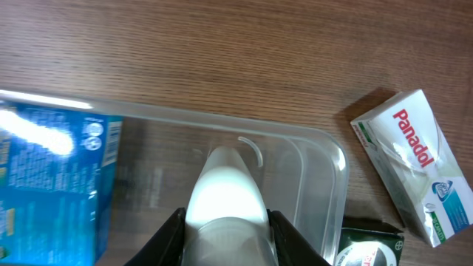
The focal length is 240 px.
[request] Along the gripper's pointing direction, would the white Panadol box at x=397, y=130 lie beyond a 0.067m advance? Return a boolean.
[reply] true
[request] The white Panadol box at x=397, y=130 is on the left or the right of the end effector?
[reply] right
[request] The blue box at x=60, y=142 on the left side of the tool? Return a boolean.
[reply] true
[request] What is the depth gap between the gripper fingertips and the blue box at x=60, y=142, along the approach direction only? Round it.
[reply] 0.07m
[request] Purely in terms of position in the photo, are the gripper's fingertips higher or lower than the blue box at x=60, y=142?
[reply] lower
